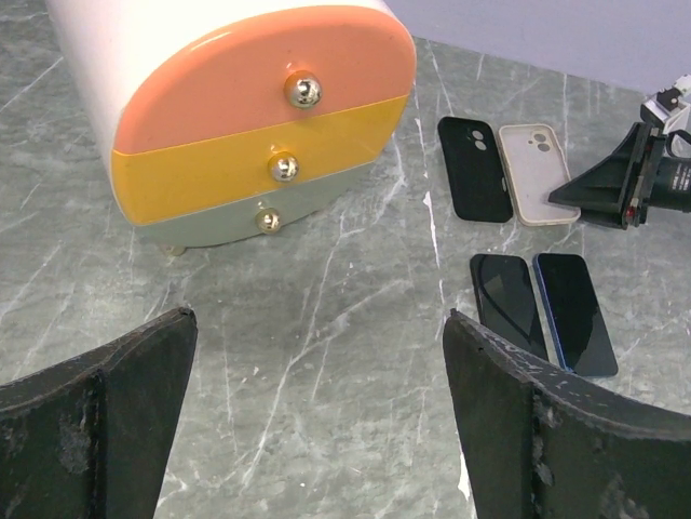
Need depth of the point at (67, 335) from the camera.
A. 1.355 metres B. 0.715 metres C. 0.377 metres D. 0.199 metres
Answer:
C. 0.377 metres
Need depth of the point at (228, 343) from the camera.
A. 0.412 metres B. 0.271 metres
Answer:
A. 0.412 metres
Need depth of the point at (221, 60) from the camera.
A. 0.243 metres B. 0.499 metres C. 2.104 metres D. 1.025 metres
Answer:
A. 0.243 metres
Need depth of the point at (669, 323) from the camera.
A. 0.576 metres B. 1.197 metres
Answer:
A. 0.576 metres
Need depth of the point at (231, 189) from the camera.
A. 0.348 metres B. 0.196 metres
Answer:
A. 0.348 metres
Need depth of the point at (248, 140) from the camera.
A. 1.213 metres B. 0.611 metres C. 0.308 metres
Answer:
C. 0.308 metres
